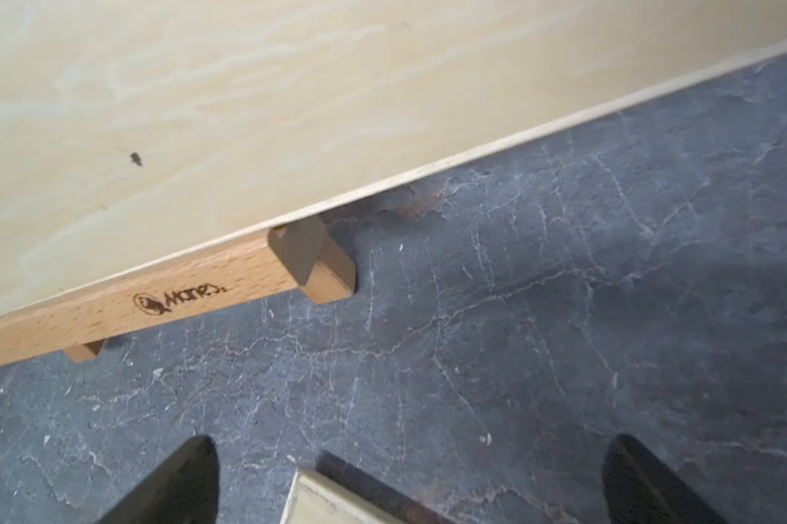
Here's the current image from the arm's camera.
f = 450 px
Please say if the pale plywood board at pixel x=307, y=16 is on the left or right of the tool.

Going by the photo, left.

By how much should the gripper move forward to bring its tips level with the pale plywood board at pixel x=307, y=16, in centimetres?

Estimated 4.9 cm.

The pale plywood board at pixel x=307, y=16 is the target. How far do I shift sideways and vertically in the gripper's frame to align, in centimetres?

Move 2.6 cm left and 8.1 cm up.

